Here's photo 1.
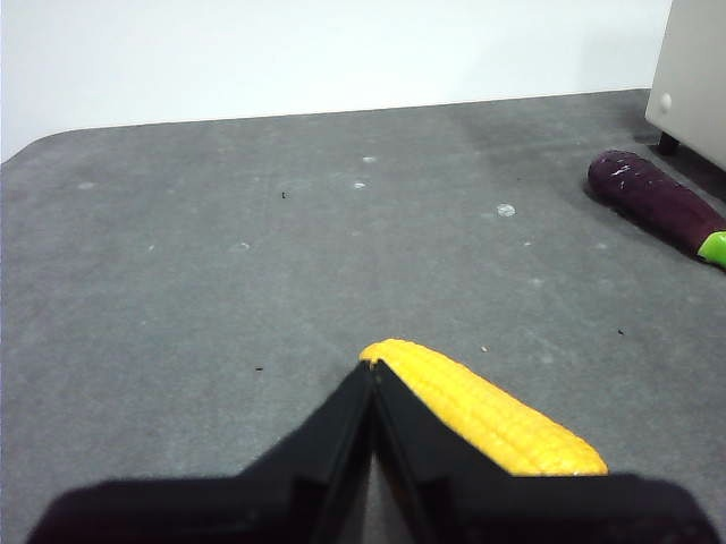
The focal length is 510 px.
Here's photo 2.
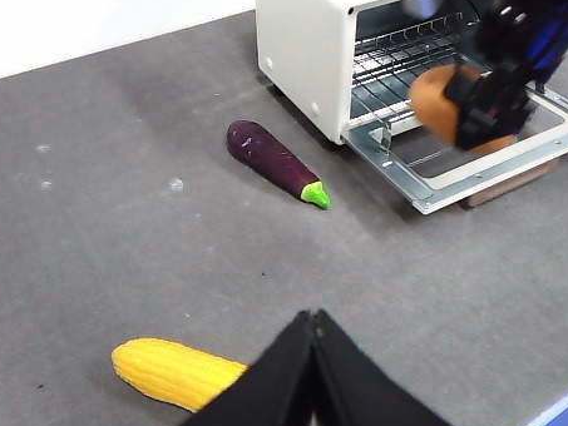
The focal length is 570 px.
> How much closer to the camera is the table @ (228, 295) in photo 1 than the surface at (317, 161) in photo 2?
0.325 m.
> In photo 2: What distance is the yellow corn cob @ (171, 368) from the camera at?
0.455 m.
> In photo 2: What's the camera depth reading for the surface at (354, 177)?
0.670 m.
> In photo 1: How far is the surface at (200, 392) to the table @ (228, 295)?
0.094 m.
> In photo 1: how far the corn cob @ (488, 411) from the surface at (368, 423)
0.118 m.
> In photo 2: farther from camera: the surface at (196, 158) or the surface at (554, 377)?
The surface at (196, 158).
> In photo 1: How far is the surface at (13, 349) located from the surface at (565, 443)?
0.329 m.
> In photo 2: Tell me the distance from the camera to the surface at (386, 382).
0.093 m.
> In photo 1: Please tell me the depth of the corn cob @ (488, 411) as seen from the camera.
0.214 m.
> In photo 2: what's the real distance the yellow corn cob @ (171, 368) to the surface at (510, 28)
0.363 m.
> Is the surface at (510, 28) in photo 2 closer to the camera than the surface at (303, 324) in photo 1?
No.
